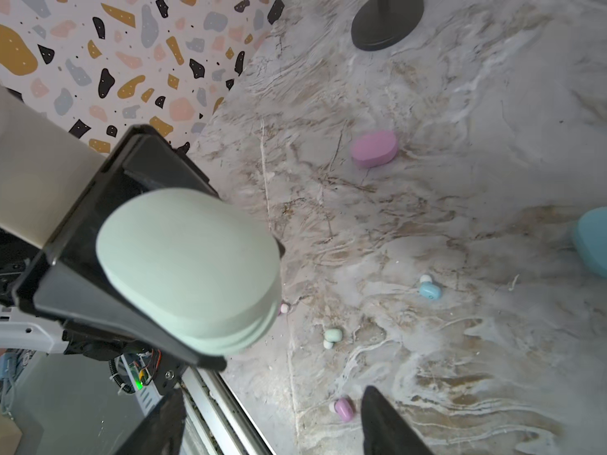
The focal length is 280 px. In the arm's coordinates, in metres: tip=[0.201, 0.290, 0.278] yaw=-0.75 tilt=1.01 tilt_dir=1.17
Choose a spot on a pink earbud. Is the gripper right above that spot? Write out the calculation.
Pink earbud: at (343, 409)
Going straight down, the gripper lands at: (389, 395)
Offset right in the picture ≈ -0.049 m
Offset up in the picture ≈ -0.015 m
Picture right, in the arm's axes = (cos(yaw), sin(yaw)) = (cos(-0.75), sin(-0.75)) = (0.732, -0.682)
Picture up, in the arm's axes = (-sin(yaw), cos(yaw)) = (0.682, 0.732)
Move = offset right × picture right + offset up × picture up = -0.049 × (0.732, -0.682) + (-0.015) × (0.682, 0.732) = (-0.046, 0.022) m
Target = tip + move = (0.201, 0.290) + (-0.046, 0.022) = (0.155, 0.312) m
Length of the move = √((-0.046)² + 0.022²) = 0.051 m
Lined up (within 0.02 m)? 0.051 ≥ 0.02, so no
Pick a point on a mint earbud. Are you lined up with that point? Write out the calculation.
Mint earbud: at (331, 337)
Going straight down, the gripper lands at: (389, 395)
Offset right in the picture ≈ -0.055 m
Offset up in the picture ≈ 0.059 m
Picture right, in the arm's axes = (cos(yaw), sin(yaw)) = (cos(-0.75), sin(-0.75)) = (0.732, -0.682)
Picture up, in the arm's axes = (-sin(yaw), cos(yaw)) = (0.682, 0.732)
Move = offset right × picture right + offset up × picture up = -0.055 × (0.732, -0.682) + 0.059 × (0.682, 0.732) = (0.000, 0.081) m
Target = tip + move = (0.201, 0.290) + (0.000, 0.081) = (0.201, 0.371) m
Length of the move = √(0.000² + 0.081²) = 0.081 m
Lined up (within 0.02 m)? 0.081 ≥ 0.02, so no
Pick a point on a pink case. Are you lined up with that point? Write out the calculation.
Pink case: at (374, 149)
Going straight down, the gripper lands at: (389, 395)
Offset right in the picture ≈ 0.033 m (measured parallel to the ground, though from here the point appears left of the landing spot)
Offset up in the picture ≈ 0.283 m
Picture right, in the arm's axes = (cos(yaw), sin(yaw)) = (cos(-0.75), sin(-0.75)) = (0.732, -0.682)
Picture up, in the arm's axes = (-sin(yaw), cos(yaw)) = (0.682, 0.732)
Move = offset right × picture right + offset up × picture up = 0.033 × (0.732, -0.682) + 0.283 × (0.682, 0.732) = (0.217, 0.185) m
Target = tip + move = (0.201, 0.290) + (0.217, 0.185) = (0.418, 0.475) m
Length of the move = √(0.217² + 0.185²) = 0.285 m
Lined up (within 0.02 m)? 0.285 ≥ 0.02, so no
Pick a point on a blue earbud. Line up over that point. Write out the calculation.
Blue earbud: at (429, 291)
Going straight down, the gripper lands at: (389, 395)
Offset right in the picture ≈ 0.059 m
Offset up in the picture ≈ 0.096 m
Picture right, in the arm's axes = (cos(yaw), sin(yaw)) = (cos(-0.75), sin(-0.75)) = (0.732, -0.682)
Picture up, in the arm's axes = (-sin(yaw), cos(yaw)) = (0.682, 0.732)
Move = offset right × picture right + offset up × picture up = 0.059 × (0.732, -0.682) + 0.096 × (0.682, 0.732) = (0.109, 0.030) m
Target = tip + move = (0.201, 0.290) + (0.109, 0.030) = (0.310, 0.320) m
Length of the move = √(0.109² + 0.030²) = 0.113 m
Lined up already (within 0.02 m)? 0.113 ≥ 0.02, so no
